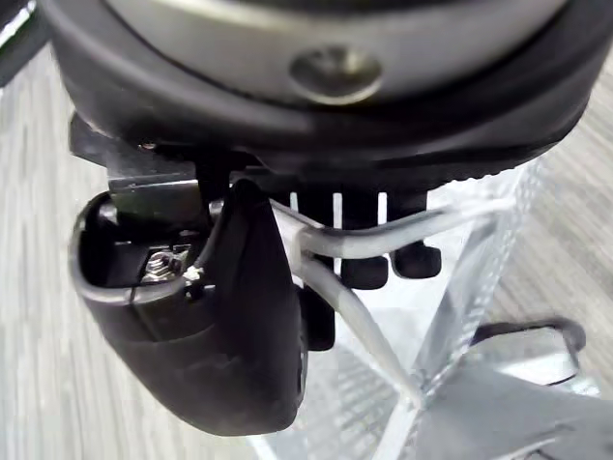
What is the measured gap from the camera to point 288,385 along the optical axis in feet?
0.25

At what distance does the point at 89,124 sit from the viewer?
2.28 inches

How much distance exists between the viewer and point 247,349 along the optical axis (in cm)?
6.0

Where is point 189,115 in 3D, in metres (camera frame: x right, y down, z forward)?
(-0.019, -0.019, 0.049)

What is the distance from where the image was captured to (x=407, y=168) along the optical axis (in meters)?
0.07

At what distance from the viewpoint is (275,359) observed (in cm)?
6.9

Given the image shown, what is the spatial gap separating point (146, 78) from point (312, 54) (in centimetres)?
2.6

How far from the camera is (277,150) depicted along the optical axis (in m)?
0.06

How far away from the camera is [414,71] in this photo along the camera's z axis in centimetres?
4.6

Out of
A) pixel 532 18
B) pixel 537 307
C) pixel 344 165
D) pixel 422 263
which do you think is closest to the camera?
pixel 532 18

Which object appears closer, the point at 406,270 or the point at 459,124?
the point at 459,124

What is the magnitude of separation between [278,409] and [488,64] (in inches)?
3.35

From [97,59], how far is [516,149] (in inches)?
3.12

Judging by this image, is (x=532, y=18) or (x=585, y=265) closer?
(x=532, y=18)

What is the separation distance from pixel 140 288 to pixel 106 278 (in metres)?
0.01

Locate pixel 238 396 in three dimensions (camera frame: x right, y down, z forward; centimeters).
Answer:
(-1.5, 3.7, 6.5)

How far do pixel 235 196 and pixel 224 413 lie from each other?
4.9 centimetres

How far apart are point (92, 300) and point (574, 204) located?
644 millimetres

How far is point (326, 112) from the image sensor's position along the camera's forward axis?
51 millimetres

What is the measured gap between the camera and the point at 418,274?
12.4cm

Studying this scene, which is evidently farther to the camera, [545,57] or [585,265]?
[585,265]

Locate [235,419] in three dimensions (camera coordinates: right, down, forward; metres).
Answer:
(-0.017, 0.045, 0.068)

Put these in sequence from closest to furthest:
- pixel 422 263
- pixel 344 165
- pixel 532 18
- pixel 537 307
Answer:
pixel 532 18, pixel 344 165, pixel 422 263, pixel 537 307
